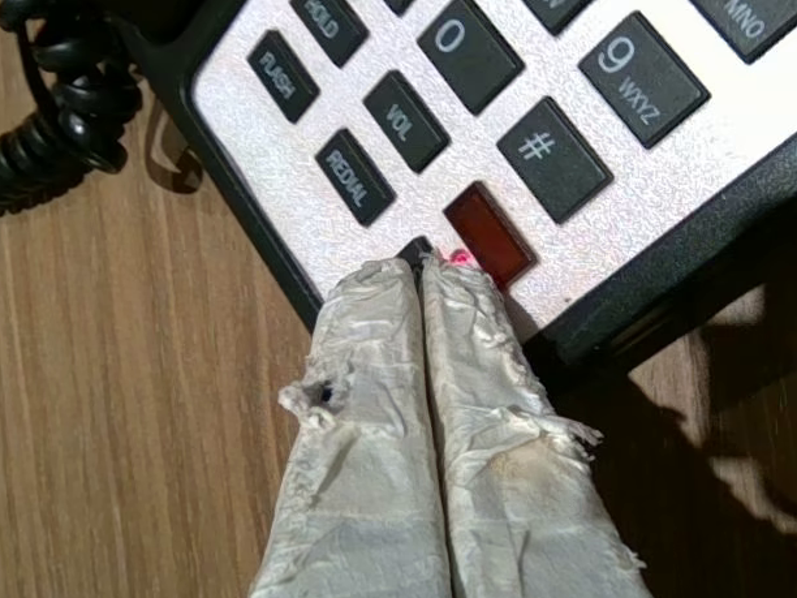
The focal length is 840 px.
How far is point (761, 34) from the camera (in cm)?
9.8
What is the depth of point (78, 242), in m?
0.21
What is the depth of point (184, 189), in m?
0.20
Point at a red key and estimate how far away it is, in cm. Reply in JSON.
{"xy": [490, 233], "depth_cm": 12.2}
